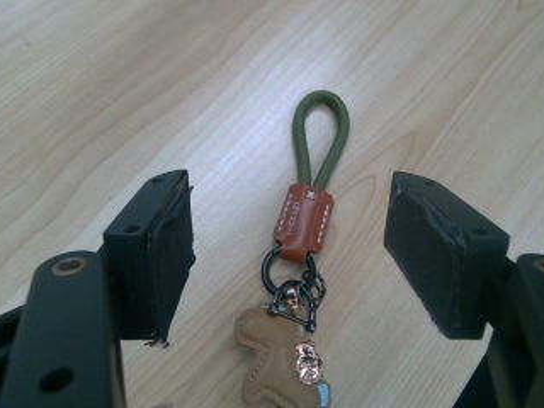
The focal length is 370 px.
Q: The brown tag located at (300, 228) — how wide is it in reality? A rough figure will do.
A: 1 inch
